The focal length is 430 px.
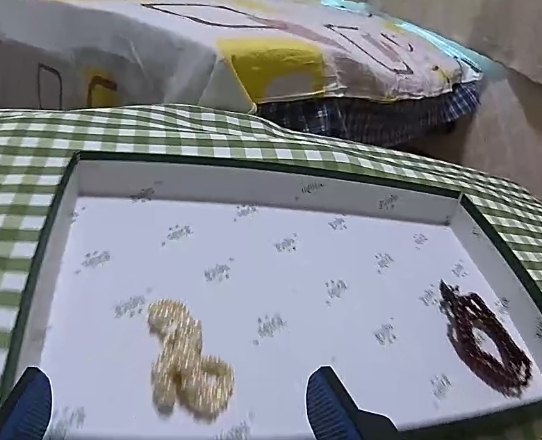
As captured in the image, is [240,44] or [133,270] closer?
[133,270]

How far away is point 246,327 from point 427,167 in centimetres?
41.9

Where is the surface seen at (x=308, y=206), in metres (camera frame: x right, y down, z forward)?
(0.030, -0.011, 0.341)

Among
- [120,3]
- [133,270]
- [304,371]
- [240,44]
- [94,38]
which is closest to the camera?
[304,371]

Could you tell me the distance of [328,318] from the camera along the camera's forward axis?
0.248m

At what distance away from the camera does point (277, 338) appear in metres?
0.225

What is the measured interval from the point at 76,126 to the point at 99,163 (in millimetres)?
121

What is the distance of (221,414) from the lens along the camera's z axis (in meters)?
0.179

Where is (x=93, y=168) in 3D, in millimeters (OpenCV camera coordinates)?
(-124, -38, 283)

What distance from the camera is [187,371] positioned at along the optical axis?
185mm

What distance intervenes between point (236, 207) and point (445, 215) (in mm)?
198

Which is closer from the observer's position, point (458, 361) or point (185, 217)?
point (458, 361)

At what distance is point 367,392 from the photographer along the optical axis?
0.210m

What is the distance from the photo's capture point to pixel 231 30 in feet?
1.982

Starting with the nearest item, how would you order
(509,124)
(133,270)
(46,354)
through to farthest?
(46,354) → (133,270) → (509,124)

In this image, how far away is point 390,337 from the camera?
0.248 metres

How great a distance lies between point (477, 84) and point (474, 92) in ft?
0.509

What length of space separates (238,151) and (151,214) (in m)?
0.129

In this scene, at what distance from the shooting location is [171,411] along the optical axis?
0.172 metres

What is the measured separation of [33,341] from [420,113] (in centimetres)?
120.5

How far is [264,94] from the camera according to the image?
22.57 inches

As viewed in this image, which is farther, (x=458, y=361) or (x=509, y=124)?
(x=509, y=124)

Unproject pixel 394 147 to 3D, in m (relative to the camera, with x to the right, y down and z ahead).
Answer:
(0.348, -0.203, 1.151)
